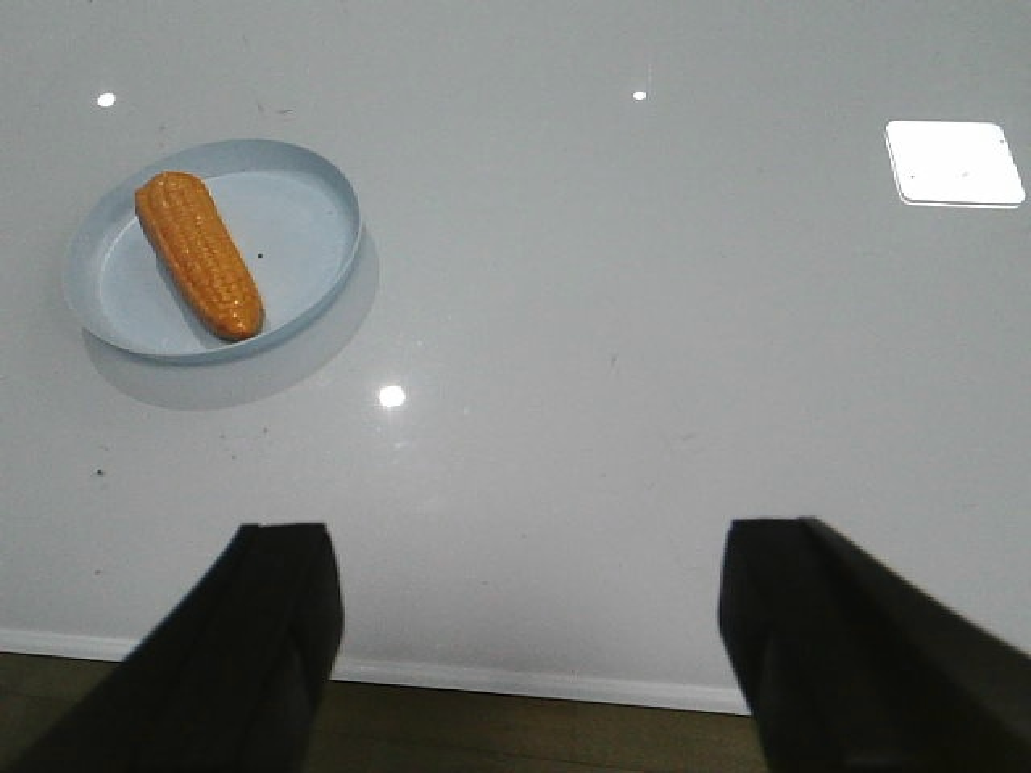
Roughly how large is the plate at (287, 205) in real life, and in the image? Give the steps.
Real span ≈ 18.3 cm
Edge pixels: (63, 282), (359, 223)
Span in the image = √((359 - 63)² + (282 - 223)²) = 302 px
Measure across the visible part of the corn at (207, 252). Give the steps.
Real span ≈ 3.9 cm
Edge pixels: (169, 272), (231, 241)
Span in the image = √((231 - 169)² + (272 - 241)²) = 69 px
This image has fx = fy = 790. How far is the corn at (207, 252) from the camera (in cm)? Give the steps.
Distance from the camera = focal length × real span / span in the image = 790 × 3.9 / 69 = 44.7 cm
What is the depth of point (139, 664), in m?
0.083
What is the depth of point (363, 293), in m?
0.493
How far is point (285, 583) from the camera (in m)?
0.097
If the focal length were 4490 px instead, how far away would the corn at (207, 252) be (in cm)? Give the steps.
Distance from the camera = focal length × real span / span in the image = 4490 × 3.9 / 69 = 253.8 cm
